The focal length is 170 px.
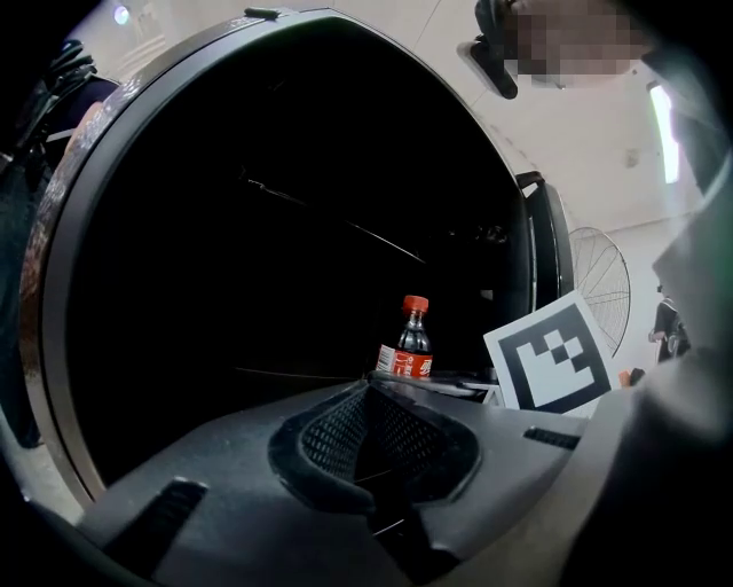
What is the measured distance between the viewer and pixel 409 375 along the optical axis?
0.17 meters

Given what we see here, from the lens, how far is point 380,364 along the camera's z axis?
182 millimetres

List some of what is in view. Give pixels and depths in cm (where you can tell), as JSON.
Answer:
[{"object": "floor fan", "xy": [601, 287]}, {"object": "cola bottle", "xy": [407, 345], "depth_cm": 17.6}]

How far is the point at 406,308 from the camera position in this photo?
0.21 meters

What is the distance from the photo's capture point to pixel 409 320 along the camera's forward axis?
202 millimetres
